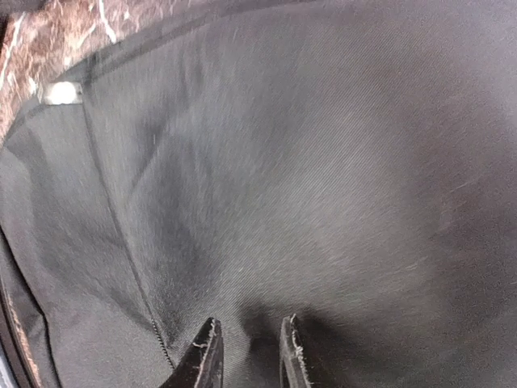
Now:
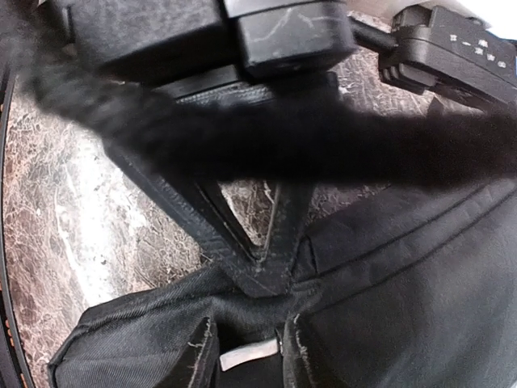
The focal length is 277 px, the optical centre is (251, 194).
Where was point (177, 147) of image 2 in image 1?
moved
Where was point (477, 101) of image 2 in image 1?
moved
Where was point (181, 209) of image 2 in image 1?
moved
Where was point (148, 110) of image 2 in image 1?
moved
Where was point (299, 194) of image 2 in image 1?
moved
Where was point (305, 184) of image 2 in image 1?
moved
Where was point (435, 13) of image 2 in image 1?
out of view
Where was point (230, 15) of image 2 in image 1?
out of view
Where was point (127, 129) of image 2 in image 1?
moved
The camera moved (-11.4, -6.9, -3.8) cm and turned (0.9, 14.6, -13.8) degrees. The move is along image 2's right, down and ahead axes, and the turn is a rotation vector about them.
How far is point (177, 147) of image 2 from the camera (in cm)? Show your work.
Match in image 1: it moved, so can't triangulate
Depth by eye ≈ 7.2 cm
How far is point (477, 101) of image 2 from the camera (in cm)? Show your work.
Match in image 1: it moved, so can't triangulate
Depth by eye ≈ 7.3 cm
